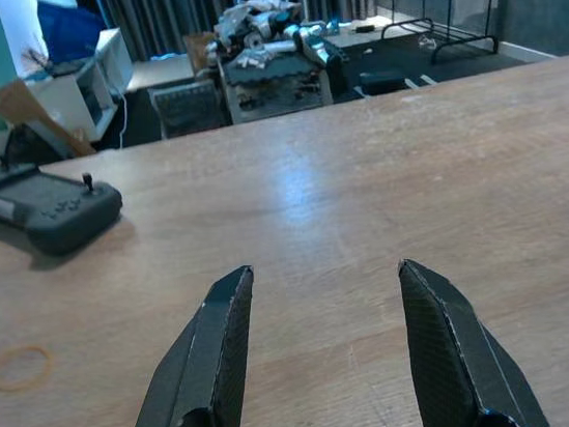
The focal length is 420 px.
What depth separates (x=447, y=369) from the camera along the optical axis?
2.92 inches

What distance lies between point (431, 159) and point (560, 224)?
0.142 m

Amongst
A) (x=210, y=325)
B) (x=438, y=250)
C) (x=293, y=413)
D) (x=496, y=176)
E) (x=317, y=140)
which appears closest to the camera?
(x=210, y=325)

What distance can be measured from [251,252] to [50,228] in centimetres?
18.0

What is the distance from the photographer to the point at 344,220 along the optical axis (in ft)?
1.144

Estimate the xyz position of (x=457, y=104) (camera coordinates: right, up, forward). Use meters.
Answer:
(0.217, 0.137, 0.527)

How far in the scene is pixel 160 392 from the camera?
0.068m

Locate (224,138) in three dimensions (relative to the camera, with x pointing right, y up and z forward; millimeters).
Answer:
(-77, 97, 546)

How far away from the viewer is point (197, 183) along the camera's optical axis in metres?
0.447

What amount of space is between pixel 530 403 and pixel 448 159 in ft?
1.237

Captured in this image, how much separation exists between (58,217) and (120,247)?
6.3cm

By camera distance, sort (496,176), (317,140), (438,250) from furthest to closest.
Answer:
(317,140) → (496,176) → (438,250)

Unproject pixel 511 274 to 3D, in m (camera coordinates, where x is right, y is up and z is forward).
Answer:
(0.145, -0.039, 0.265)

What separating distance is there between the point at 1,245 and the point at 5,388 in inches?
7.68

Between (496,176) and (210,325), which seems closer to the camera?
(210,325)

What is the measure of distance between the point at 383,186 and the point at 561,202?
0.456ft

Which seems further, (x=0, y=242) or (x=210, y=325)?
(x=0, y=242)

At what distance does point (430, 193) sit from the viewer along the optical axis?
362mm

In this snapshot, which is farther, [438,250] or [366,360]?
[438,250]

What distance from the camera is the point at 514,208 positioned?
324 millimetres

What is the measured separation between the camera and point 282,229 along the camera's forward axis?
0.351 m

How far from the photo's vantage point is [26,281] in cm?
34.6

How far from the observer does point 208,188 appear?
43.3cm
